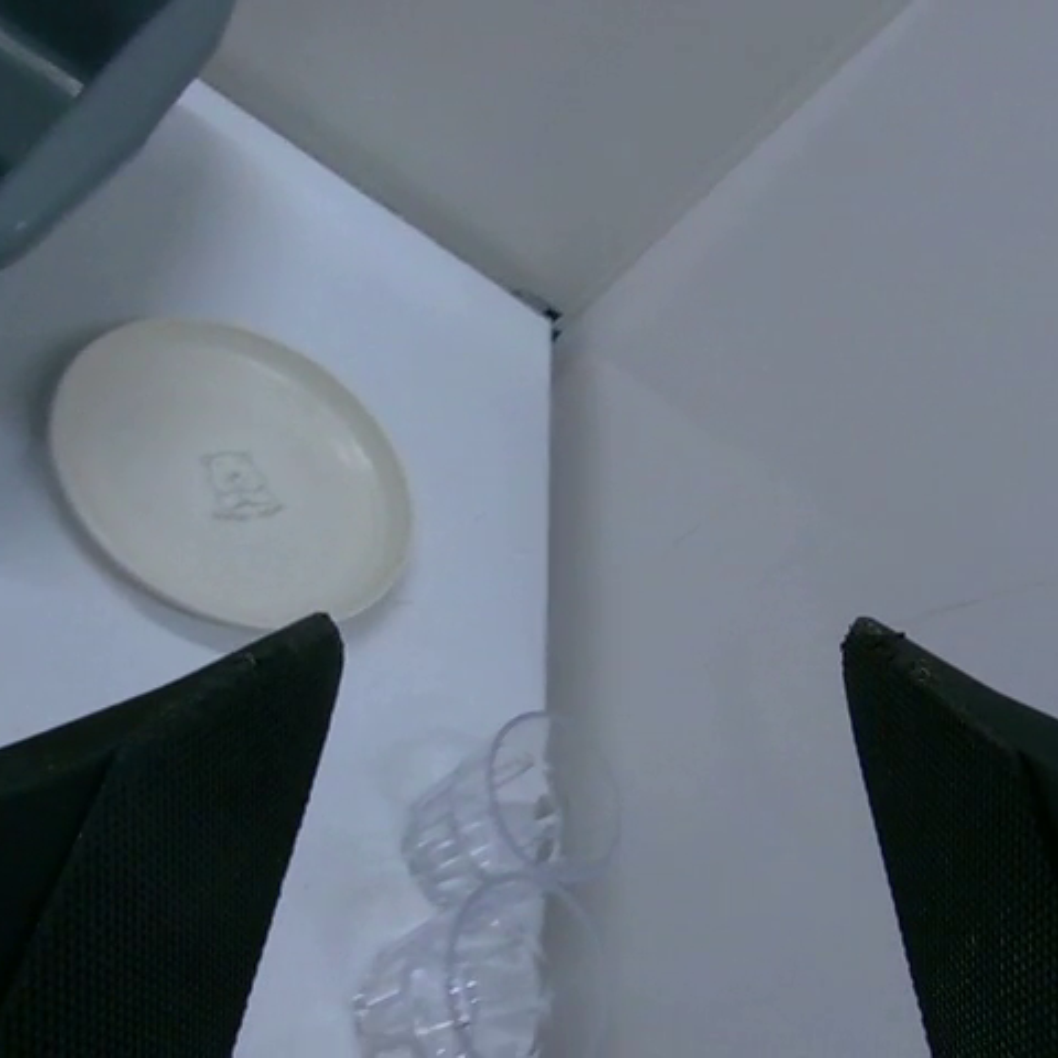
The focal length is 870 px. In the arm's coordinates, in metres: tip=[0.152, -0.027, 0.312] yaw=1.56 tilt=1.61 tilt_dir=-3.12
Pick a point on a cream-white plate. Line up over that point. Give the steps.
Cream-white plate: pixel (230, 474)
Spot straight below the gripper: (63, 986)
Error right in the picture ≈ -0.021 m (measured parallel to the ground, though from here the point appears right of the landing spot)
Error up in the picture ≈ 0.260 m
Picture right, in the arm's axes = (cos(yaw), sin(yaw)) = (cos(1.56), sin(1.56)) = (0.011, 1.000)
Picture up, in the arm's axes = (-sin(yaw), cos(yaw)) = (-1.000, 0.011)
Move = error right × picture right + error up × picture up = -0.021 × (0.011, 1.000) + 0.260 × (-1.000, 0.011) = (-0.260, -0.018) m
New position = tip + move = (0.152, -0.027) + (-0.260, -0.018) = (-0.108, -0.045) m
Distance to move = √((-0.260)² + (-0.018)²) = 0.261 m
Lined up before the move (within 0.02 m)? 0.261 ≥ 0.02, so no
